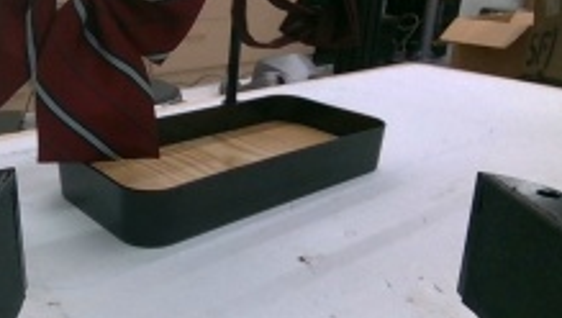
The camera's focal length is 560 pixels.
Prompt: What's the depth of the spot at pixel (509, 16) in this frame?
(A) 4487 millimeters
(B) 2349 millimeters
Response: B

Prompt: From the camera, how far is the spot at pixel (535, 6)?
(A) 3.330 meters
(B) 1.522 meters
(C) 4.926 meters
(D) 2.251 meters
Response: D

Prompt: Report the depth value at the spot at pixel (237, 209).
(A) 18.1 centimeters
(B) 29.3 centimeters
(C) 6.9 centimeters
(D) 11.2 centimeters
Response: B

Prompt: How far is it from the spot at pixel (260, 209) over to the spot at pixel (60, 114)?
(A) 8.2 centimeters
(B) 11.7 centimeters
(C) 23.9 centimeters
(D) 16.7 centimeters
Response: B

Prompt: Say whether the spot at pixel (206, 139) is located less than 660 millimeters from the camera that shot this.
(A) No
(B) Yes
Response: B

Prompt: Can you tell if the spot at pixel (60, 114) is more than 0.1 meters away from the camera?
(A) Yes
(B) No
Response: A

